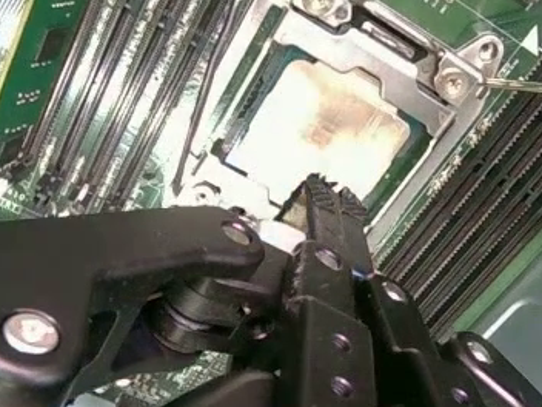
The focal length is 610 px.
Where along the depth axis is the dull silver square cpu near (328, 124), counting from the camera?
18cm
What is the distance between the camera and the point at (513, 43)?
18cm
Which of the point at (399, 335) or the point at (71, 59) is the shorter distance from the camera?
the point at (399, 335)
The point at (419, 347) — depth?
11cm
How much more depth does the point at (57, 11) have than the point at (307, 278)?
5cm
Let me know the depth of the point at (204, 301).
11cm
